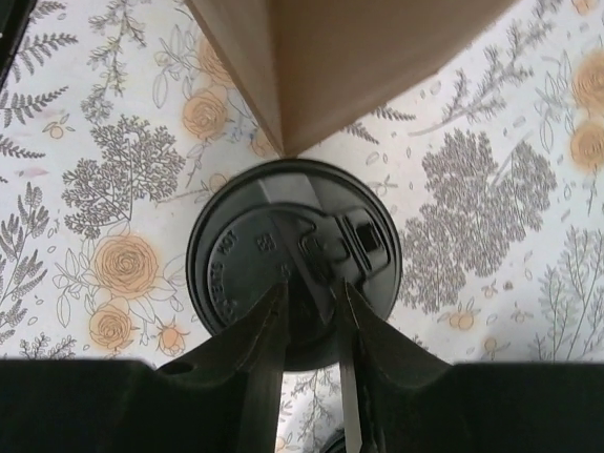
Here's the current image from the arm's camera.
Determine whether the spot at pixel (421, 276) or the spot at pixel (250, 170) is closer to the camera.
The spot at pixel (250, 170).
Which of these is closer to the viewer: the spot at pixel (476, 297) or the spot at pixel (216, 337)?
The spot at pixel (216, 337).
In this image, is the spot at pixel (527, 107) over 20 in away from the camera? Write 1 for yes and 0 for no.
0
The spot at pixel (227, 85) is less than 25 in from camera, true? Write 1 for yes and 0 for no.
1
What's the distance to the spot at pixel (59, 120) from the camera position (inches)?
10.1 in.
